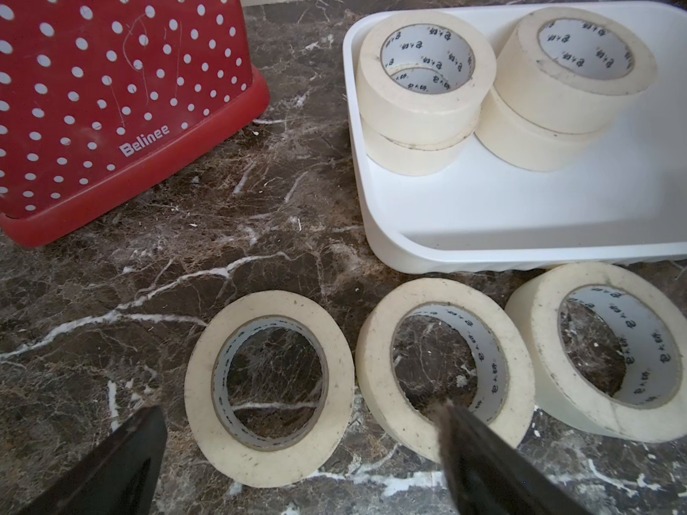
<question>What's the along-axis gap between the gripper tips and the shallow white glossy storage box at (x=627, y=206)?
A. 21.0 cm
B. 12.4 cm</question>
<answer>A</answer>
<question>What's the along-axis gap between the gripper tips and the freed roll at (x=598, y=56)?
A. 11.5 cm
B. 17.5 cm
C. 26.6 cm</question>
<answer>C</answer>
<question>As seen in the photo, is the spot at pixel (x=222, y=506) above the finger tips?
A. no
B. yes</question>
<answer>A</answer>
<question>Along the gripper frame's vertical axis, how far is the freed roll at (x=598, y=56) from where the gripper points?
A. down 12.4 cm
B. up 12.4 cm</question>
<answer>B</answer>
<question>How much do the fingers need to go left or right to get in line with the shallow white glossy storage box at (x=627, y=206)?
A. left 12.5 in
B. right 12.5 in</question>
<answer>B</answer>
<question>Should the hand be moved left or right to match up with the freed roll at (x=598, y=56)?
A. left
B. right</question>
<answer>B</answer>
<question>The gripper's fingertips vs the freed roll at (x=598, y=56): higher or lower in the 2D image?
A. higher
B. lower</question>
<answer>B</answer>
